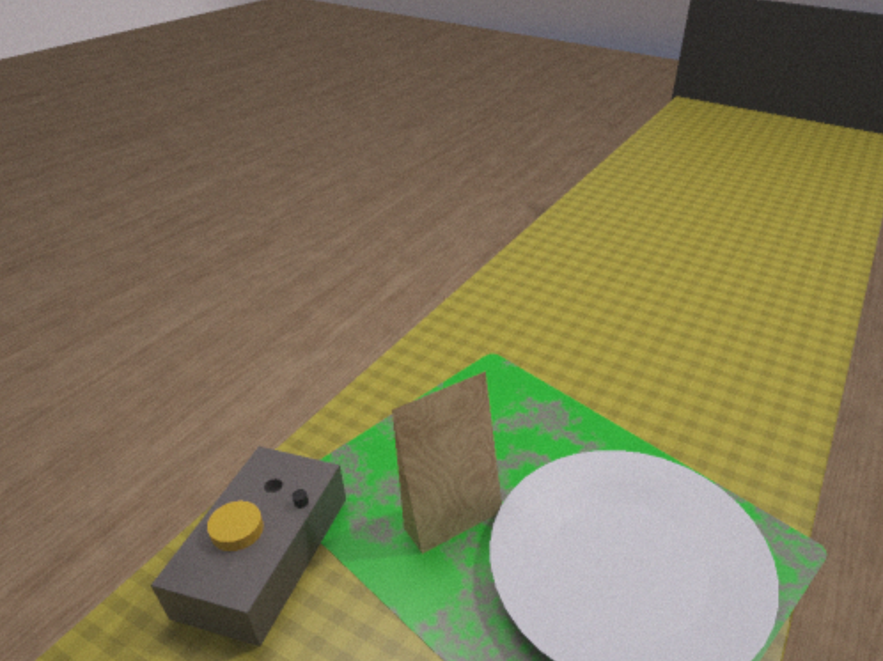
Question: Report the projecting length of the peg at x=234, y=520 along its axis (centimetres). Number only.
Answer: 1.3

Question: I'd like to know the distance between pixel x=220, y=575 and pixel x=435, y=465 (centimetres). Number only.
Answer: 19.3

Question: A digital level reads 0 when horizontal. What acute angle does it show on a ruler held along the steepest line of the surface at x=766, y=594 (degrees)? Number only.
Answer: 23

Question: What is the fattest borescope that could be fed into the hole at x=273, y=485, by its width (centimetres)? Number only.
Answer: 1.7

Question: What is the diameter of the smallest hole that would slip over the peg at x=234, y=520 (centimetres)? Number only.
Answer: 4.3

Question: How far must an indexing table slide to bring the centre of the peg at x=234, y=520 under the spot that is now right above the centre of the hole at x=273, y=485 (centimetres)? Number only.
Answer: 5.3

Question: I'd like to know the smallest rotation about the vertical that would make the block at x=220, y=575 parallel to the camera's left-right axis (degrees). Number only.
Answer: 71

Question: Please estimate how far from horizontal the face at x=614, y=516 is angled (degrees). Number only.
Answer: 0

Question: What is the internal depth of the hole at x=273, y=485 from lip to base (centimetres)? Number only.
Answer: 1.2

